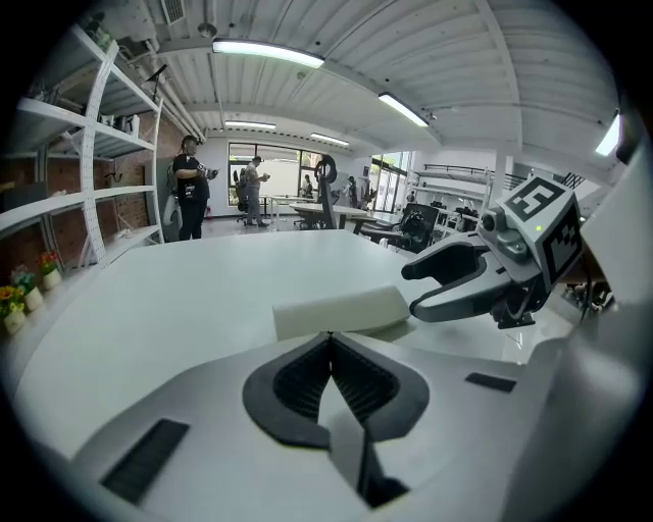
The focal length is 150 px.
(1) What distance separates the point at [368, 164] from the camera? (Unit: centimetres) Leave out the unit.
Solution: 542.0
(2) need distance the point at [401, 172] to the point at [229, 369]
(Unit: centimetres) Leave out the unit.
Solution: 687.3
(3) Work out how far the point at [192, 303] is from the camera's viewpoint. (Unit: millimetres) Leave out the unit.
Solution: 175
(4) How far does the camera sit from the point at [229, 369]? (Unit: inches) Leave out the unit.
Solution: 2.6
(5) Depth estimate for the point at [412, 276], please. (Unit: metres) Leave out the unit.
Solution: 0.193
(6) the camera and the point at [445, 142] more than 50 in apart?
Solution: Yep.
